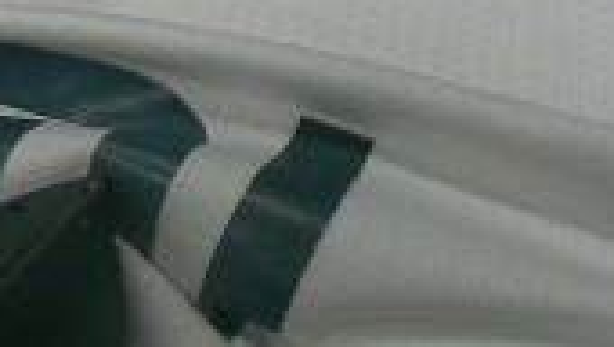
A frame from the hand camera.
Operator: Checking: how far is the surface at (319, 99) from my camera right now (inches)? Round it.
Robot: 5 inches.
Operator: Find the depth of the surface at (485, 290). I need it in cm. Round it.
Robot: 11 centimeters.
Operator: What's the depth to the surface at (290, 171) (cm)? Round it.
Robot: 12 centimeters.
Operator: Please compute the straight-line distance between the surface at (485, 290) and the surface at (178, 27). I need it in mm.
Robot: 67 millimeters.
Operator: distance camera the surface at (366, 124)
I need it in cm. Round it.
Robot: 13 centimeters.
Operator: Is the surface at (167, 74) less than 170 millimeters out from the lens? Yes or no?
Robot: Yes.
